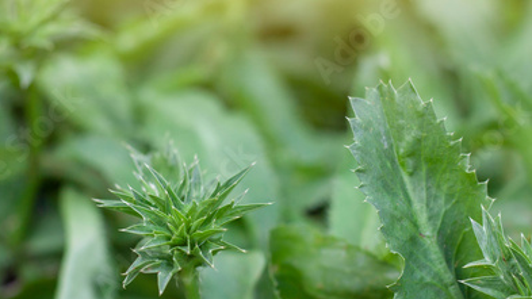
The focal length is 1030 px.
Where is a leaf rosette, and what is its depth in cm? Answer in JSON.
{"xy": [178, 219], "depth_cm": 27.0}
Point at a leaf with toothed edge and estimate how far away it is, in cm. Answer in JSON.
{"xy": [428, 240], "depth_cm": 29.0}
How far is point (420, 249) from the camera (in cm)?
28.8
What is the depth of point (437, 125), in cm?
28.8
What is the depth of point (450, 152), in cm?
29.0
